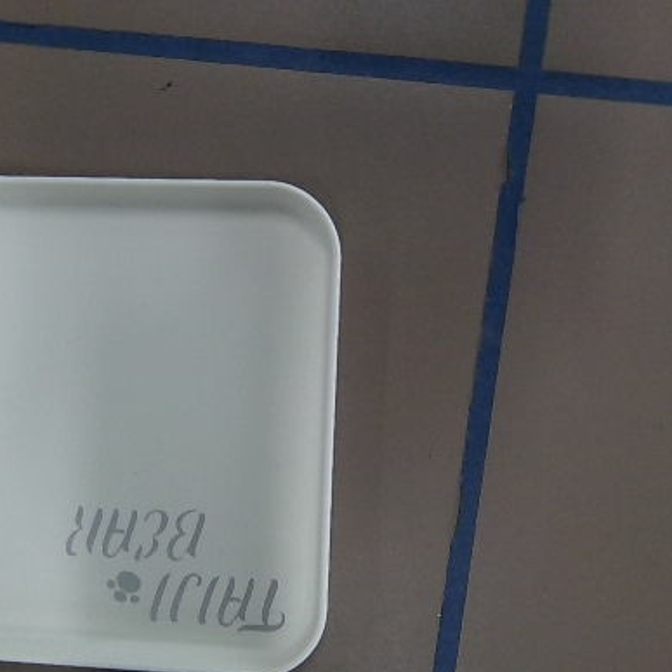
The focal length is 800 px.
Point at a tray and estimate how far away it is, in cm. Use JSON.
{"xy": [33, 434], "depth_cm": 37.7}
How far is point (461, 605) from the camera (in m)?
0.366
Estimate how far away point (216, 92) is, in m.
0.361
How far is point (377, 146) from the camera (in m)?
0.356
